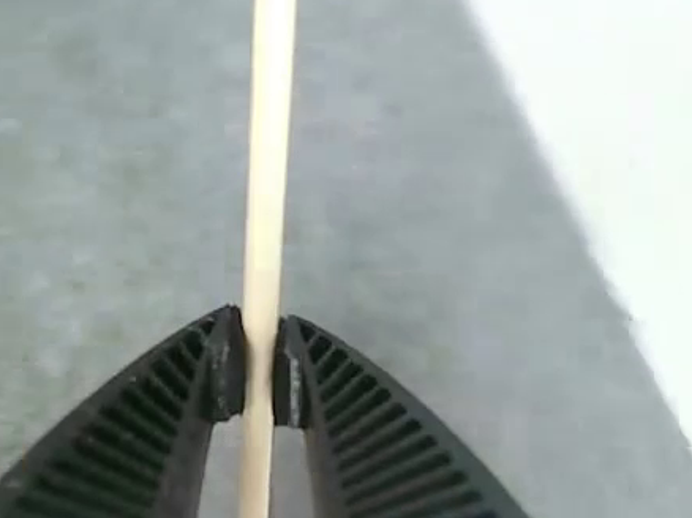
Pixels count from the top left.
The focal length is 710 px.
Input: Check if the spot at (146, 0) is closer to camera than the spot at (503, 150). (Y/N)
Output: Y
Input: Depth estimate for the spot at (615, 97), please. Give it in cm.
Output: Around 41.9 centimetres.
Input: Estimate the true distance between the spot at (621, 417) and the spot at (515, 87). Give it in cm.
Output: That's roughly 23.5 centimetres.
Input: What depth does the camera see the spot at (515, 87) at, in cm?
Output: It's 46.2 centimetres away.
Input: Is the spot at (621, 417) more than 30 centimetres from where the picture was taken? (Y/N)
Output: Y
